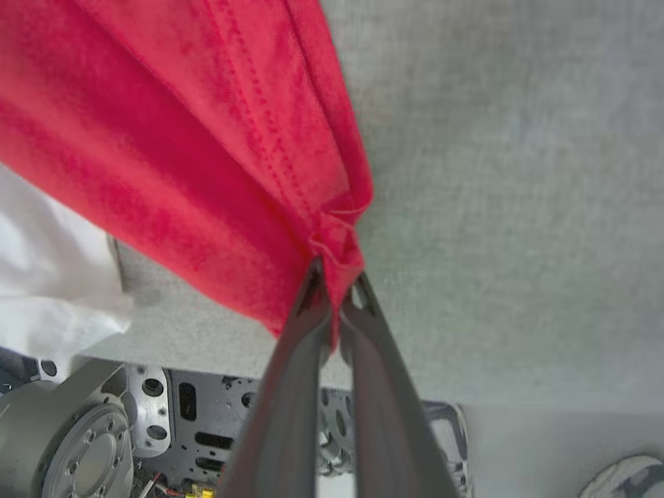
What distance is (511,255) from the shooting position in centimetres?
9.7

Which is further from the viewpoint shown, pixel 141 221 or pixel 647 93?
pixel 141 221

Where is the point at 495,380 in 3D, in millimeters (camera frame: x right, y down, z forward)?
(57, 46, 119)

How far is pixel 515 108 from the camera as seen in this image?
82mm

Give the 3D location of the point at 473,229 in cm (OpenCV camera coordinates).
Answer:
(4.0, -0.6, 9.5)

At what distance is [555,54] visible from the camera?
7.7cm

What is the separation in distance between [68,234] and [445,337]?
136 millimetres

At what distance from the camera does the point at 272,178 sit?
0.097 meters

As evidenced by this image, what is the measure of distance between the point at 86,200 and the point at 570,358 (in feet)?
0.539

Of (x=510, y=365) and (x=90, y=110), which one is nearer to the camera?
(x=90, y=110)

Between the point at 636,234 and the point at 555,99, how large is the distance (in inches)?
1.80

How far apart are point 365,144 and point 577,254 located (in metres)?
0.068

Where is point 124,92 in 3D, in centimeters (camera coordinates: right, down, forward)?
(-5.6, -4.2, 9.0)

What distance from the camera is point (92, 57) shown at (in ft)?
0.279

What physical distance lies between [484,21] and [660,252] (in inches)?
3.18

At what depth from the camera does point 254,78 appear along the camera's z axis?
8.4 centimetres

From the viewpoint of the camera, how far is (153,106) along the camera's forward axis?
9.2 centimetres

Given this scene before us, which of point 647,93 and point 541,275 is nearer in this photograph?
point 647,93

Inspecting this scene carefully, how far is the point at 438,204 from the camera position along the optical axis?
9.3 cm

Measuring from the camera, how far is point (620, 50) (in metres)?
0.075

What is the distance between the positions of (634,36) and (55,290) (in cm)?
19.0
